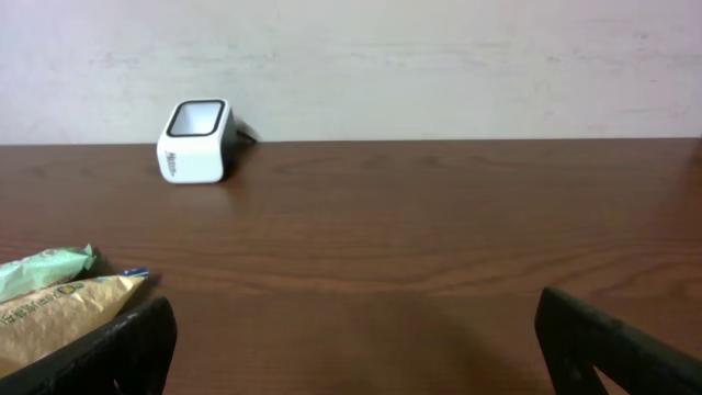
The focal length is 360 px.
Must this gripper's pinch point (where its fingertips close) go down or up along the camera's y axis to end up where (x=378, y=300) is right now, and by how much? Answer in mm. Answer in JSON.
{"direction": "down", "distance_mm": 55}

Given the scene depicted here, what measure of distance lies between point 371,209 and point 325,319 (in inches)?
6.64

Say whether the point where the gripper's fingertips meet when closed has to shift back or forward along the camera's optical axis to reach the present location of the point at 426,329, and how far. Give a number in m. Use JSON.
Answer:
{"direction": "forward", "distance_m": 0.185}

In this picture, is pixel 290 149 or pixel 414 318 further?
pixel 290 149

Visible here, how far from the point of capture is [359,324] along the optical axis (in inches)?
11.31

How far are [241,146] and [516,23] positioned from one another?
46.4cm

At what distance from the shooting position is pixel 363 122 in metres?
0.594

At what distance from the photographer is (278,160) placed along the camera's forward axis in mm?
554

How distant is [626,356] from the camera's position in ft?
0.218

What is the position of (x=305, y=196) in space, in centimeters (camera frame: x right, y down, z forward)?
(-5.5, 0.1, 46.0)

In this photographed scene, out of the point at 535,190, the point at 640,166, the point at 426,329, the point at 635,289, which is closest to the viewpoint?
the point at 426,329

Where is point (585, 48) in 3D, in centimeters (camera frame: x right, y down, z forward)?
(35.1, -21.8, 52.1)

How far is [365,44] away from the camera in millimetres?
532

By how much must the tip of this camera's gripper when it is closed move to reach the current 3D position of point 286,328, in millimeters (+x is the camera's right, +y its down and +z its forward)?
(-49, 72, 191)

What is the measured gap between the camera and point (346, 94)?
1.874 feet

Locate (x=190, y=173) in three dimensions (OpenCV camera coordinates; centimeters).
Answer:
(-21.5, -3.0, 48.5)

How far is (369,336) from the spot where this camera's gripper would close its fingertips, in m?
0.197

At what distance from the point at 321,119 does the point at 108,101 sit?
14.28 inches

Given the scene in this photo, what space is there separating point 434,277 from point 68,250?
35.0 centimetres

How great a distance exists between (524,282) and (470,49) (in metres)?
0.364

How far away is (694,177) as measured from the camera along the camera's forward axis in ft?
1.530

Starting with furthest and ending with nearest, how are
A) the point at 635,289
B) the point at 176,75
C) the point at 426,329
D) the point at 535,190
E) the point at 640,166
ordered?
the point at 176,75 > the point at 640,166 > the point at 535,190 > the point at 635,289 > the point at 426,329

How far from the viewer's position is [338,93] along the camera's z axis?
571 mm

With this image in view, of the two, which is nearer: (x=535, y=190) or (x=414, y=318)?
(x=414, y=318)

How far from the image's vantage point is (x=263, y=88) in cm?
57.2

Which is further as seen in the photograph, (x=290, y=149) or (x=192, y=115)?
(x=290, y=149)

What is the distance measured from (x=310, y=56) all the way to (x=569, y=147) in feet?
1.412
